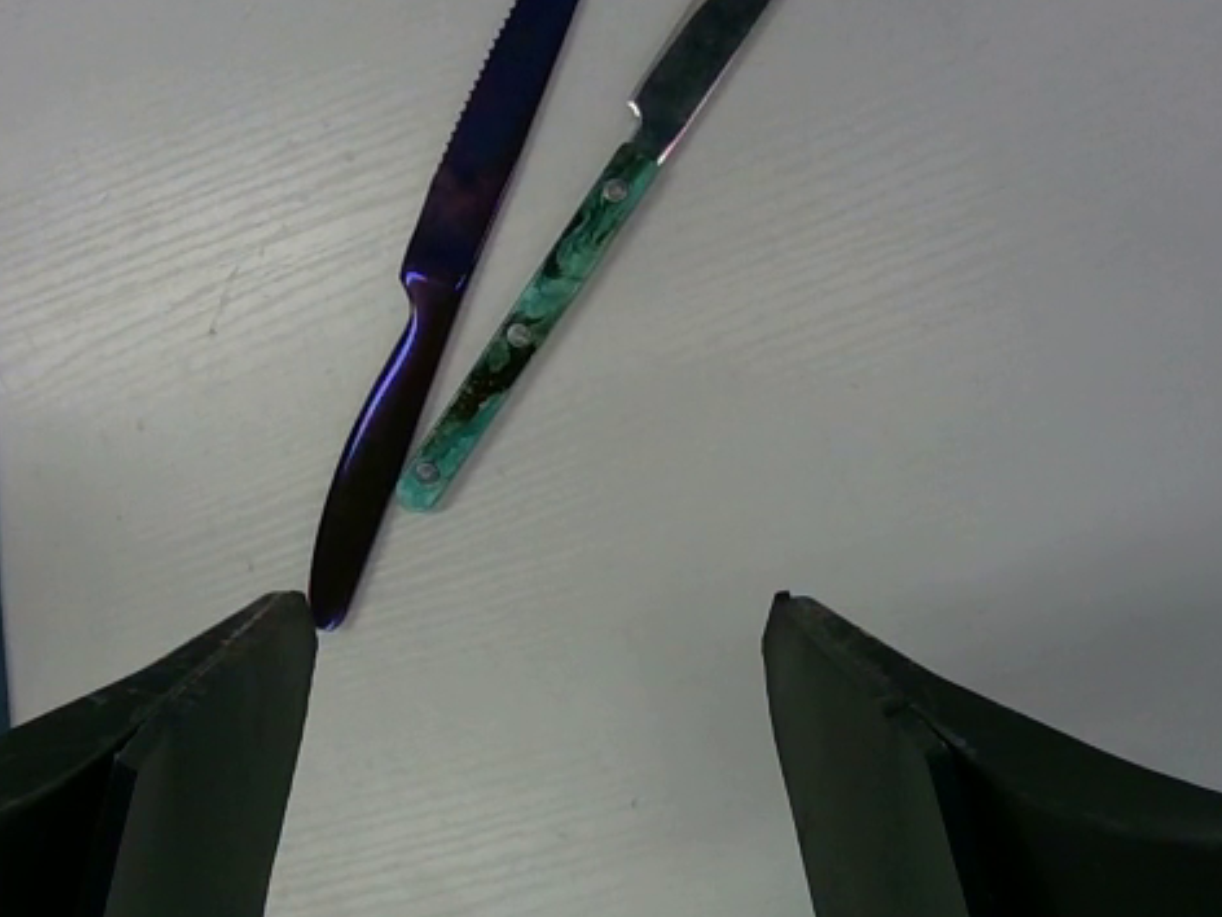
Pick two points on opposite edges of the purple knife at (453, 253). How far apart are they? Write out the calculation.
Physical size ≈ 1.9 cm
Edges: (412, 238), (478, 263)
Size in pixels = √((478 − 412)² + (263 − 238)²) = 71 px
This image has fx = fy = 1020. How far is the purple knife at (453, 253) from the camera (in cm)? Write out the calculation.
Distance = focal length × physical size ÷ size in pixels = 1020 × 1.9 ÷ 71 = 27.3 cm
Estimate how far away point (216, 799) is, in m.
0.11
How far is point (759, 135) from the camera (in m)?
0.27
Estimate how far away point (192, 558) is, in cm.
30.0
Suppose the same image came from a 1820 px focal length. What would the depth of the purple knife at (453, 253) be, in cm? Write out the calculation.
Distance = focal length × physical size ÷ size in pixels = 1820 × 1.9 ÷ 71 = 48.7 cm
